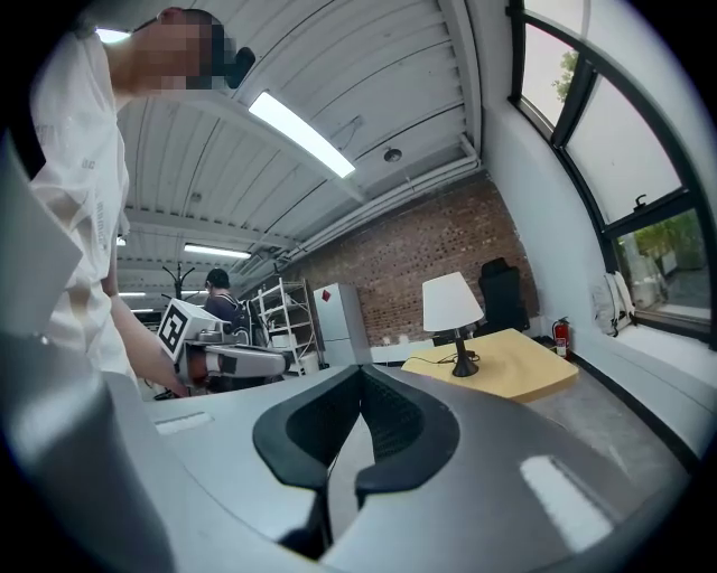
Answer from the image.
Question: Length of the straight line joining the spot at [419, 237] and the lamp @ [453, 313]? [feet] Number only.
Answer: 7.2

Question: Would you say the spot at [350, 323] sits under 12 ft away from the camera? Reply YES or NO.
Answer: YES

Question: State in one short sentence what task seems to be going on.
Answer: A person seems to be handling gripper devices near a table, but the exact task isn't clear.

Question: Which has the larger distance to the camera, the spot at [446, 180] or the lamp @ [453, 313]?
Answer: spot at [446, 180]

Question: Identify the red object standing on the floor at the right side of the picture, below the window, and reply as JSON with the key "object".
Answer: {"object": "fire extinguisher"}

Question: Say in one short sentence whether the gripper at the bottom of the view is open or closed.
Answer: The gripper looks closed, with its finger tips meeting.

